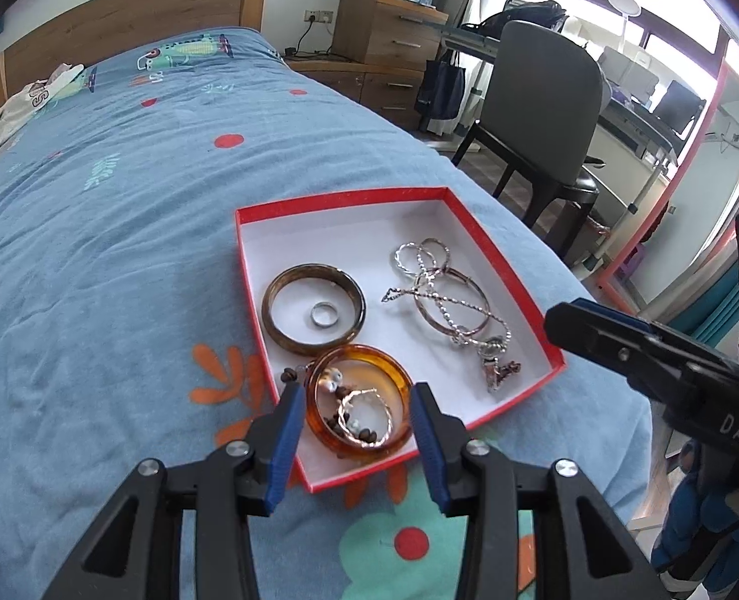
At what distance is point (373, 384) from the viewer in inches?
7.84

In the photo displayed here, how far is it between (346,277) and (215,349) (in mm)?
109

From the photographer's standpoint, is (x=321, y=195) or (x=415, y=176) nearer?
(x=321, y=195)

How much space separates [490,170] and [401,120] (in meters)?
0.608

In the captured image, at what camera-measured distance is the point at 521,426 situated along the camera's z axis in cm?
19.2

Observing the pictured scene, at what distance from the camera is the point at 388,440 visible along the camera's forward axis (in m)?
0.174

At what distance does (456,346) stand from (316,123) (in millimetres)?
409

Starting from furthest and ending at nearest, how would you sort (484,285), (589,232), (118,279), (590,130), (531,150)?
1. (589,232)
2. (531,150)
3. (590,130)
4. (484,285)
5. (118,279)

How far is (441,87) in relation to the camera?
127.3cm

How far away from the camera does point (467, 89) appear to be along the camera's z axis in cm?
139.4

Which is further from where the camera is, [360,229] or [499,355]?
[360,229]

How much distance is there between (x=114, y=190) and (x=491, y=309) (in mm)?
437

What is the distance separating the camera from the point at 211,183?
11.34 inches

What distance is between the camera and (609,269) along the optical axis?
1138 mm

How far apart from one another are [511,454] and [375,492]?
0.097 metres

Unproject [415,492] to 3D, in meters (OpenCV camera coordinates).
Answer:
(0.029, 0.116, 0.158)

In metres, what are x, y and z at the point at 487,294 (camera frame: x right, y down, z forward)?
(0.106, -0.005, 0.264)

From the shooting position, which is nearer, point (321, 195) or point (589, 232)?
point (321, 195)

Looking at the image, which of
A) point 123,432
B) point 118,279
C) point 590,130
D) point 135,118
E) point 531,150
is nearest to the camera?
point 123,432

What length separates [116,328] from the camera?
0.171 metres

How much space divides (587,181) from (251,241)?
3.739 feet

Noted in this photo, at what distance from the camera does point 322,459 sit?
0.163 metres

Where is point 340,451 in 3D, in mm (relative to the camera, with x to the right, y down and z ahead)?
(-16, 86, 160)
